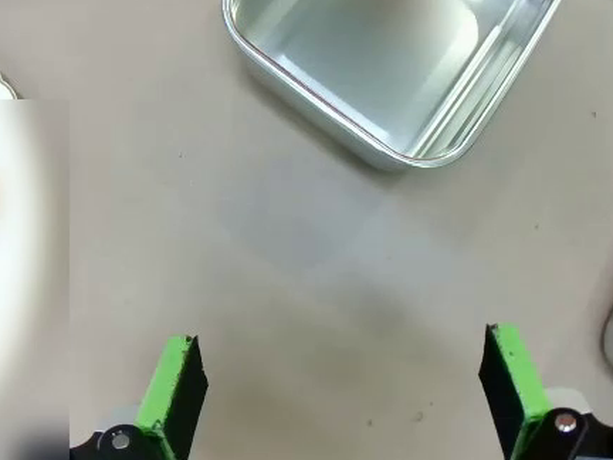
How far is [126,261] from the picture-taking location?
0.788 ft

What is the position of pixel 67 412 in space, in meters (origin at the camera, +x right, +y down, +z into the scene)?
(-0.122, 0.094, 0.231)

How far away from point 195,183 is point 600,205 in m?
0.233

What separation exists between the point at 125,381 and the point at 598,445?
212 mm

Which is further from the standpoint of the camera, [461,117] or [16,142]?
[461,117]

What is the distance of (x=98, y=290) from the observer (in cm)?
23.7

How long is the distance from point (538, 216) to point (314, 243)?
0.418 ft

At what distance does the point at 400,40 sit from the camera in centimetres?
26.5

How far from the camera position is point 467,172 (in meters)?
0.263

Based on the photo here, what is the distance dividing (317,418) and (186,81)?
18.2 cm

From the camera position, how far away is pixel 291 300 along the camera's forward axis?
0.813ft

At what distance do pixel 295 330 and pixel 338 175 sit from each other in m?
0.080

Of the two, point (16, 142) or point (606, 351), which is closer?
point (16, 142)

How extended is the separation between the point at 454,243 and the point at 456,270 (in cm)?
1.4

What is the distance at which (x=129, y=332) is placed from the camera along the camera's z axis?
238 mm

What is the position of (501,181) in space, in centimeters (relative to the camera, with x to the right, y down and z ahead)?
(10.7, -2.6, 26.5)

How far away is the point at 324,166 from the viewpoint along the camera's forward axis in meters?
0.255

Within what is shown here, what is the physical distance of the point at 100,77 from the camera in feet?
0.803

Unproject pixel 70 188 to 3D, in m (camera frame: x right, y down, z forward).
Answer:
(-0.119, -0.020, 0.239)

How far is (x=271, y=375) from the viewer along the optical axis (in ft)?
0.801
